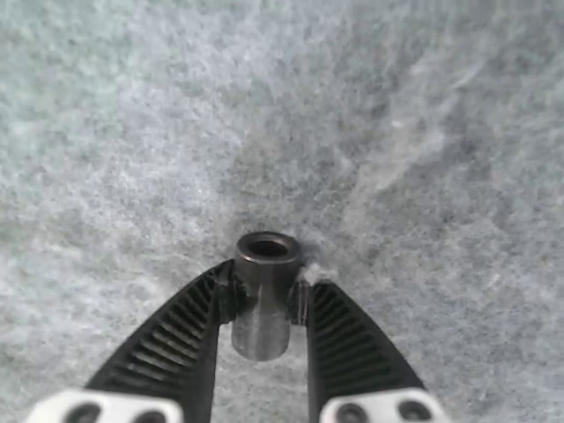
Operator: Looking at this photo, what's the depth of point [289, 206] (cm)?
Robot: 11.3
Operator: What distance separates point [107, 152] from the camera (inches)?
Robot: 4.3
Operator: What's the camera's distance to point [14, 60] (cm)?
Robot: 10.0
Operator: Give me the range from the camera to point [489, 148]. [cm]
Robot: 10.6
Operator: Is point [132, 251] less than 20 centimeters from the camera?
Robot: yes
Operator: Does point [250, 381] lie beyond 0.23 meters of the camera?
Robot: no
